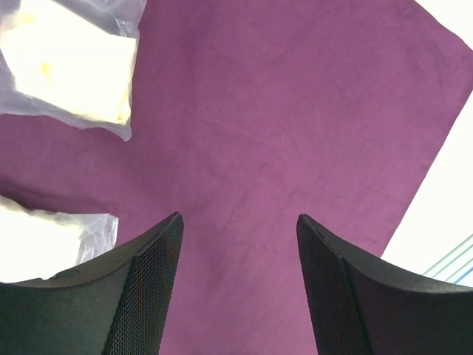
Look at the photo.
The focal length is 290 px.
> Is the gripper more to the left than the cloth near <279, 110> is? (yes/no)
yes
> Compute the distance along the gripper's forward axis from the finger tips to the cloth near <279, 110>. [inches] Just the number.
6.1
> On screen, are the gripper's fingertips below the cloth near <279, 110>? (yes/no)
yes
